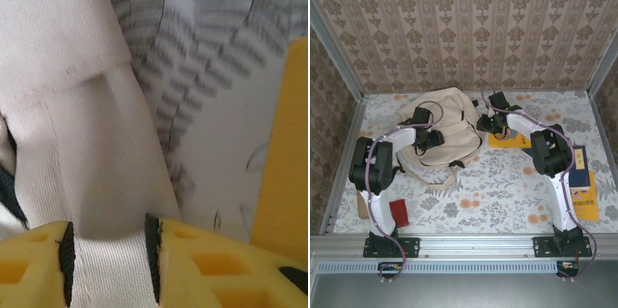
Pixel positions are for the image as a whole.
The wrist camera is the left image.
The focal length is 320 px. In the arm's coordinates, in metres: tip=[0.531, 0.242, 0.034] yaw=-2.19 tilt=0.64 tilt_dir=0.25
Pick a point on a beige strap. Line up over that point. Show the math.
Beige strap: pixel (102, 163)
Going straight down, the gripper lands at: (111, 234)
Error right in the image ~ 0.003 m
Error up in the image ~ 0.023 m
Image right, in the arm's axes = (cos(yaw), sin(yaw)) = (cos(-2.19), sin(-2.19)) = (-0.580, -0.814)
Image up, in the arm's axes = (-sin(yaw), cos(yaw)) = (0.814, -0.580)
Move = error right * image right + error up * image up = 0.003 * (-0.580, -0.814) + 0.023 * (0.814, -0.580) = (0.017, -0.016) m
Goal = tip + move = (0.531, 0.242) + (0.017, -0.016) = (0.548, 0.226) m
Length of the move = sqrt(0.017**2 + (-0.016)**2) = 0.023 m
Lined up to begin with (within 0.02 m)? 0.023 >= 0.02, so no
